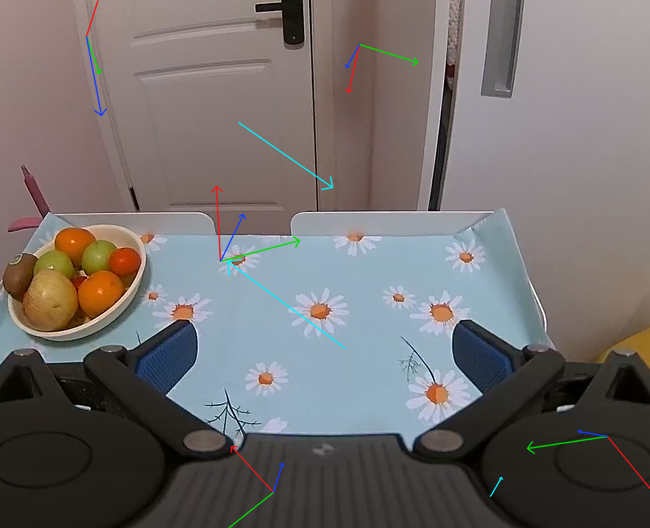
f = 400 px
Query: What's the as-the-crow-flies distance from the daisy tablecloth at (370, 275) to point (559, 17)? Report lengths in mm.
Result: 416 millimetres
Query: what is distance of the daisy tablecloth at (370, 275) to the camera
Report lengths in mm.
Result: 472 millimetres
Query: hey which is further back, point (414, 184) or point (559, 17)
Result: point (414, 184)
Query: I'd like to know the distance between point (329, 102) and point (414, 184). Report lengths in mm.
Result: 775 millimetres
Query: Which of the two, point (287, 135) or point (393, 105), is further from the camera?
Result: point (287, 135)
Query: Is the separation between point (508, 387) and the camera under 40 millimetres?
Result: no
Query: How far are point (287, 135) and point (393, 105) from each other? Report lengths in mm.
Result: 617 millimetres
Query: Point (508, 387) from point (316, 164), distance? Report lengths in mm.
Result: 1399 millimetres
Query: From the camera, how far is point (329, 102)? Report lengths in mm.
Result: 1251 millimetres
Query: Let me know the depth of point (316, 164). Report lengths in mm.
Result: 1417 millimetres
